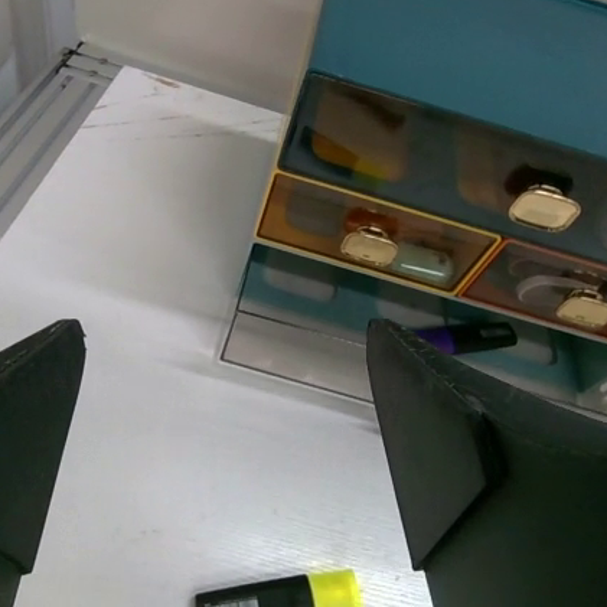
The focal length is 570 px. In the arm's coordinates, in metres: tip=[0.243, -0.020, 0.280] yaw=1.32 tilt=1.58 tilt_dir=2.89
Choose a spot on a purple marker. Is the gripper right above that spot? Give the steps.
Purple marker: pixel (470, 336)
Going straight down, the gripper lands at: (150, 565)
Offset right in the image ≈ 0.261 m
Offset up in the image ≈ 0.187 m
Image right, in the arm's axes = (cos(yaw), sin(yaw)) = (cos(1.32), sin(1.32)) = (0.248, 0.969)
Image up, in the arm's axes = (-sin(yaw), cos(yaw)) = (-0.969, 0.248)
Move = offset right × image right + offset up × image up = 0.261 × (0.248, 0.969) + 0.187 × (-0.969, 0.248) = (-0.116, 0.299) m
Goal = tip + move = (0.243, -0.020) + (-0.116, 0.299) = (0.127, 0.279) m
Length of the move = √((-0.116)² + 0.299²) = 0.321 m
Lined up (within 0.02 m)? 0.321 ≥ 0.02, so no
